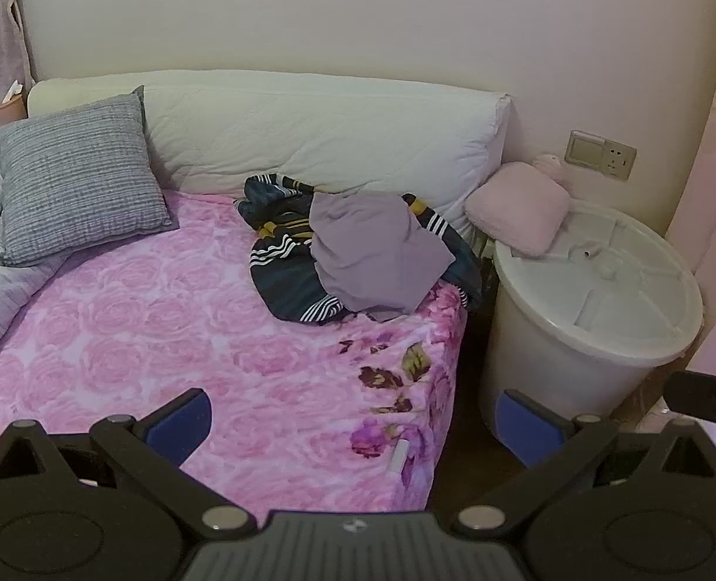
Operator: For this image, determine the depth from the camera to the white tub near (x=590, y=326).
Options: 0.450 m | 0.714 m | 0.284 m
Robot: 0.714 m
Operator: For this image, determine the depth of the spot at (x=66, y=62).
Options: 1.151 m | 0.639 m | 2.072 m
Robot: 1.151 m
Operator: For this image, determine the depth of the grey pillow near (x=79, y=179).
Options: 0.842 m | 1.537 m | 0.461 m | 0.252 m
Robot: 0.842 m
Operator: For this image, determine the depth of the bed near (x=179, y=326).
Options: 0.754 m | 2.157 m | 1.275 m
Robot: 0.754 m
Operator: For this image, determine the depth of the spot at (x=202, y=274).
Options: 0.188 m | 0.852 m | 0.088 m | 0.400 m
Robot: 0.852 m
